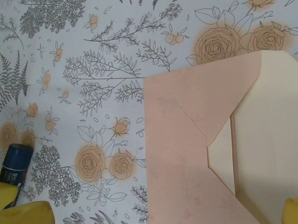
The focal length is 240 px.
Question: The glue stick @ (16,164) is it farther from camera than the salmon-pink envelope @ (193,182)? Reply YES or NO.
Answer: YES

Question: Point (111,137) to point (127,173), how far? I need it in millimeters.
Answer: The distance is about 42 millimeters.

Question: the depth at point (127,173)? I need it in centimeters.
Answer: Point (127,173) sits about 23.1 centimeters away.

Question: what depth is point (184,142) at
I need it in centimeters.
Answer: Around 20.6 centimeters.

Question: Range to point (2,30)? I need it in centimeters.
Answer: Depth: 37.1 centimeters.

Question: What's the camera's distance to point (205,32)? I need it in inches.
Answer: Its depth is about 8.5 inches.

